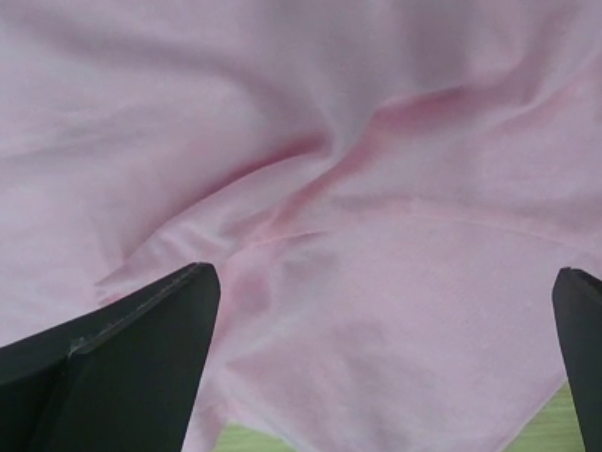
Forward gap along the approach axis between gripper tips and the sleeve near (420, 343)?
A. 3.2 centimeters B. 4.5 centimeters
B
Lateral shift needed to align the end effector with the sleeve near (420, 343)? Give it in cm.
right: 1.6 centimeters
